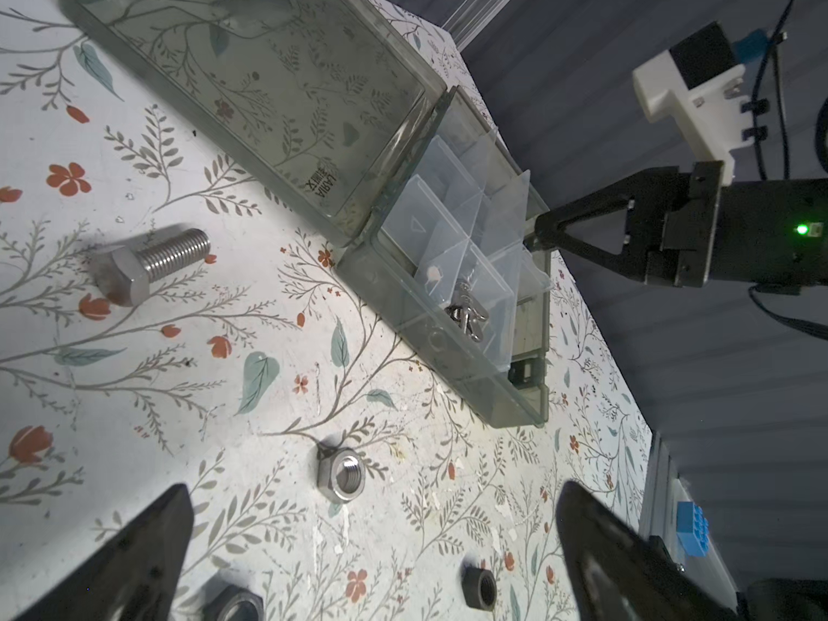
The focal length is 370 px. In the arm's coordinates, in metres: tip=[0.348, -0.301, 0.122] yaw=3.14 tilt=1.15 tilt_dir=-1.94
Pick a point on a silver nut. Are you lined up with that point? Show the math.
Silver nut: at (342, 474)
Spot straight below the gripper: (222, 521)
Gap right in the image ≈ 0.058 m
Gap up in the image ≈ 0.020 m
Image right, in the arm's axes = (cos(yaw), sin(yaw)) = (cos(3.14), sin(3.14)) = (-1.000, 0.002)
Image up, in the arm's axes = (-sin(yaw), cos(yaw)) = (-0.002, -1.000)
Move = gap right × image right + gap up × image up = 0.058 × (-1.000, 0.002) + 0.020 × (-0.002, -1.000) = (-0.058, -0.020) m
Target = tip + move = (0.348, -0.301) + (-0.058, -0.020) = (0.290, -0.321) m
Distance to move = √((-0.058)² + (-0.020)²) = 0.061 m
Lined up (within 0.02 m)? 0.061 ≥ 0.02, so no
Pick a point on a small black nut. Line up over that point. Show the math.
Small black nut: at (477, 578)
Spot straight below the gripper: (222, 521)
Gap right in the image ≈ 0.167 m
Gap up in the image ≈ -0.029 m
Image right, in the arm's axes = (cos(yaw), sin(yaw)) = (cos(3.14), sin(3.14)) = (-1.000, 0.002)
Image up, in the arm's axes = (-sin(yaw), cos(yaw)) = (-0.002, -1.000)
Move = gap right × image right + gap up × image up = 0.167 × (-1.000, 0.002) + (-0.029) × (-0.002, -1.000) = (-0.167, 0.029) m
Target = tip + move = (0.348, -0.301) + (-0.167, 0.029) = (0.181, -0.272) m
Distance to move = √((-0.167)² + 0.029²) = 0.169 m
Lined up to begin with (within 0.02 m)? 0.169 ≥ 0.02, so no
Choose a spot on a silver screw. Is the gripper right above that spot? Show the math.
Silver screw: at (124, 270)
Spot straight below the gripper: (222, 521)
Gap right in the image ≈ -0.068 m
Gap up in the image ≈ 0.083 m
Image right, in the arm's axes = (cos(yaw), sin(yaw)) = (cos(3.14), sin(3.14)) = (-1.000, 0.002)
Image up, in the arm's axes = (-sin(yaw), cos(yaw)) = (-0.002, -1.000)
Move = gap right × image right + gap up × image up = -0.068 × (-1.000, 0.002) + 0.083 × (-0.002, -1.000) = (0.068, -0.083) m
Target = tip + move = (0.348, -0.301) + (0.068, -0.083) = (0.416, -0.384) m
Distance to move = √(0.068² + (-0.083)²) = 0.107 m
Lined up (within 0.02 m)? 0.107 ≥ 0.02, so no
